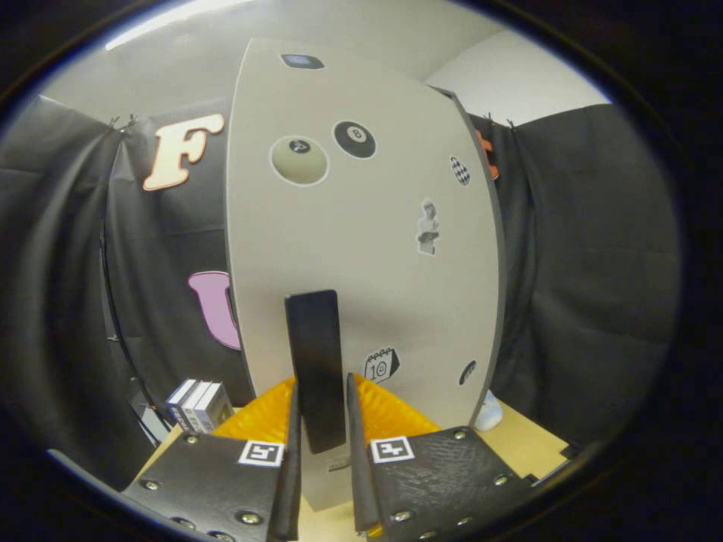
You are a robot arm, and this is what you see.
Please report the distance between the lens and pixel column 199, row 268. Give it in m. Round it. I'd say 0.60 metres.
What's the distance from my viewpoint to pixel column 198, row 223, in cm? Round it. It's about 59 centimetres away.
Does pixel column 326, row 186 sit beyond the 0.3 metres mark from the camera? nope
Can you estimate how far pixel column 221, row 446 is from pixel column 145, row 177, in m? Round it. It's about 0.91 metres.
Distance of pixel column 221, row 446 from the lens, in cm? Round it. Close to 6 centimetres.
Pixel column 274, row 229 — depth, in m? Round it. The depth is 0.15 metres.
